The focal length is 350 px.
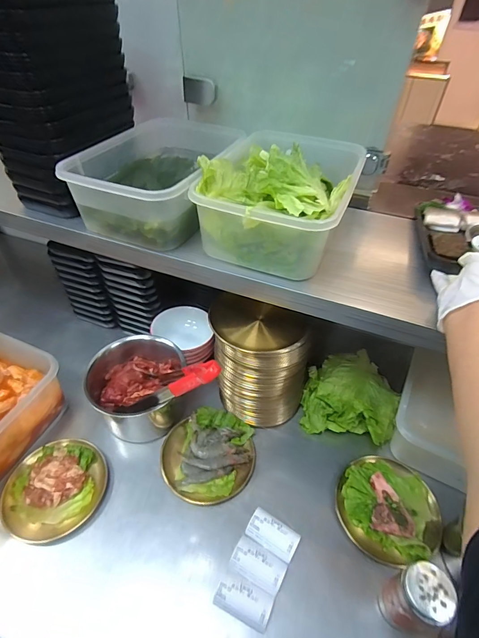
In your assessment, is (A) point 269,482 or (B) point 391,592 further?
(A) point 269,482

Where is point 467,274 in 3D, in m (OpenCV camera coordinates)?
(0.270, -0.053, 0.420)

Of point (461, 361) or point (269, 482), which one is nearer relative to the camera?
point (461, 361)

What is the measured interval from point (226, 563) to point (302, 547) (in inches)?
4.71

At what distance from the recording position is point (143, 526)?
577 millimetres

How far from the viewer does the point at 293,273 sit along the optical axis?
0.530m

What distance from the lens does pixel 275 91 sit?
0.673 metres

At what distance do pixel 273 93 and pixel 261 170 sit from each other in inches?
8.24

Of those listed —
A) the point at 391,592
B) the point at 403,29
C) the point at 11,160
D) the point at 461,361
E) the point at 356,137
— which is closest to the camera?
the point at 461,361

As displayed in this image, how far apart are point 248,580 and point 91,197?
61.6cm

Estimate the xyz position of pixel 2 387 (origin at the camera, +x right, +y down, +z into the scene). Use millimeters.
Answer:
(-472, 137, 707)

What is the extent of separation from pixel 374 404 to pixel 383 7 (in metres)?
0.654

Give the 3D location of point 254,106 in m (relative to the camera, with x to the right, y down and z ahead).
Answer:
(0.030, -0.421, 0.703)

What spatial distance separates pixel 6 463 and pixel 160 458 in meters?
0.261

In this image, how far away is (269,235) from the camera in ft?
1.608

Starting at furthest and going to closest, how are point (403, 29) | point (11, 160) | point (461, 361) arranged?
1. point (11, 160)
2. point (403, 29)
3. point (461, 361)

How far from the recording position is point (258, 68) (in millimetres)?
657

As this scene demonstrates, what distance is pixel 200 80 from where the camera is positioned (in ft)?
2.220

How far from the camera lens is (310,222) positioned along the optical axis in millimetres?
457

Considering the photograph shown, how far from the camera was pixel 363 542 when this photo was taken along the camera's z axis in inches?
22.19

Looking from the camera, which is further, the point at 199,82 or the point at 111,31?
the point at 199,82

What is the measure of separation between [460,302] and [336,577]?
17.17 inches

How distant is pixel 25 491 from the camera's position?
590mm
